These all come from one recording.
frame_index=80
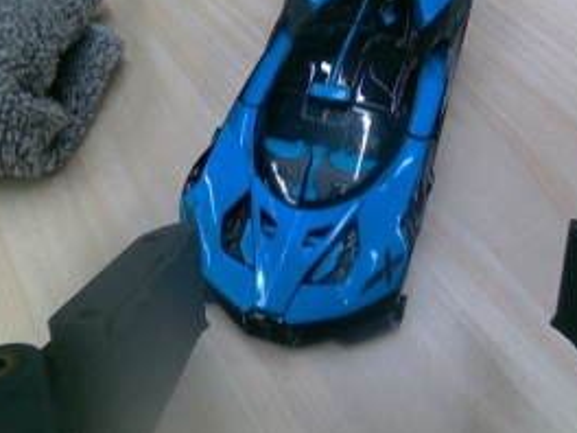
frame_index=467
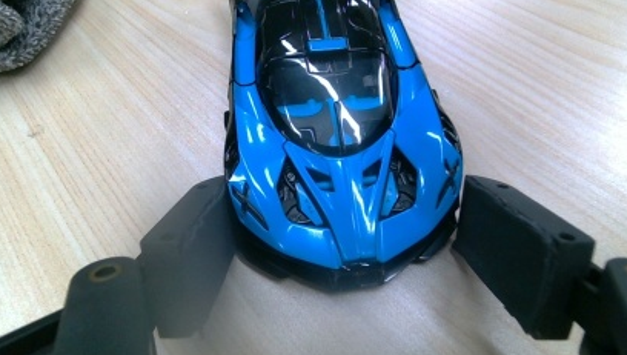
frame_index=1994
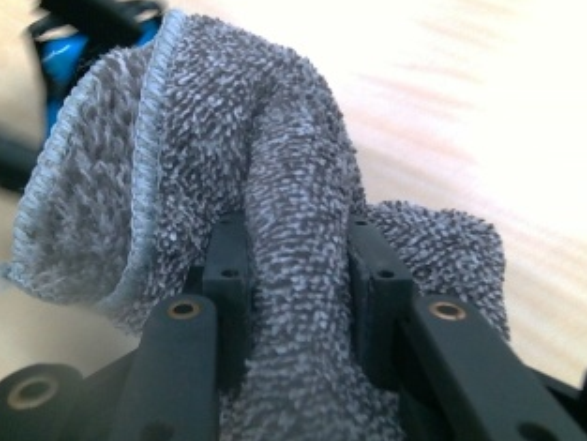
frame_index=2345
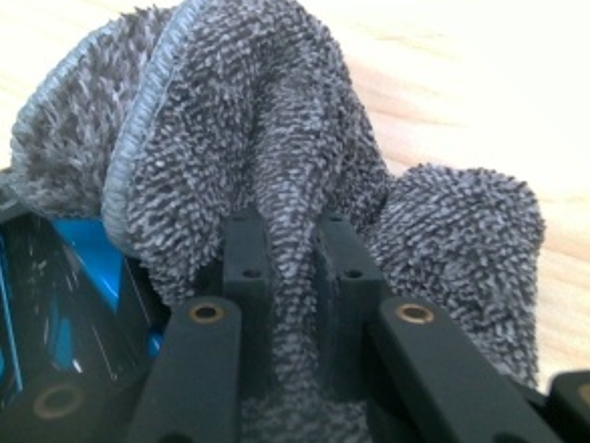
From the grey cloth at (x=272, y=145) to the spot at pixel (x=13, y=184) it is 1.9 inches.
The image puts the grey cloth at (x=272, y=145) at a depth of 3.3 inches.
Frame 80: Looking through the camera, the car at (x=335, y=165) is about 5.2 inches away.
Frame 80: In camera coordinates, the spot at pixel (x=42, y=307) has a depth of 6.0 inches.
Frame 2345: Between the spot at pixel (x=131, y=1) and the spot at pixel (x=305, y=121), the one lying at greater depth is the spot at pixel (x=131, y=1).
